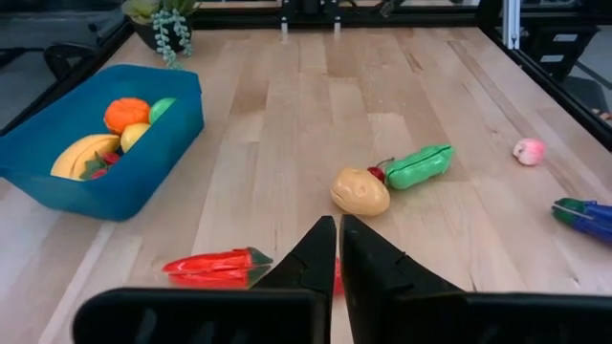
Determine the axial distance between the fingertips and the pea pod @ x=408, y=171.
About 19.2 cm.

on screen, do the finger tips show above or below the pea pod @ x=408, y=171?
In the photo, the finger tips are below the pea pod @ x=408, y=171.

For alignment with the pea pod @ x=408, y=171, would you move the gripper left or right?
Right!

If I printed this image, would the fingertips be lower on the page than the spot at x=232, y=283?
No.

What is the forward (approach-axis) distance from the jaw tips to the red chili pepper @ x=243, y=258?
Still 10.4 cm.

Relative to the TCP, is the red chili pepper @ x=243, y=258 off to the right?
No

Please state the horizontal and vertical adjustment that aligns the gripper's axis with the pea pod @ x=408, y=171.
It's 8.7 cm right and 4.5 cm down in the gripper's frame.

